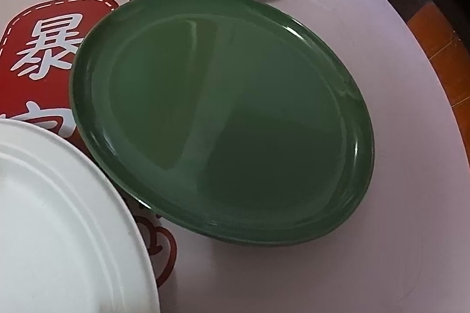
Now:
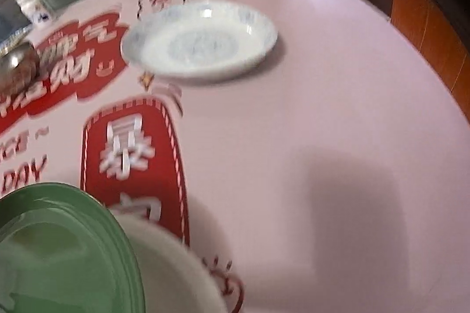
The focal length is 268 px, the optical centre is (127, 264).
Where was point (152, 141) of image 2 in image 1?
[85, 40]
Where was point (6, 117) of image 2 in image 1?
out of view
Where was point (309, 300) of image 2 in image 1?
[265, 278]
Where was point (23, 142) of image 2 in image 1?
out of view
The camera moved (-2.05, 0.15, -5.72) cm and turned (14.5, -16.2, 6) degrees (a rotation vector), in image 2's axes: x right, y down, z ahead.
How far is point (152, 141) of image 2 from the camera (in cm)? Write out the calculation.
In image 1: (85, 40)
Lens distortion: too large to triangulate
Estimated depth ≈ 22.6 cm
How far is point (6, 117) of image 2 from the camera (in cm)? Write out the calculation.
In image 1: out of view, so can't triangulate
Estimated depth ≈ 33.8 cm
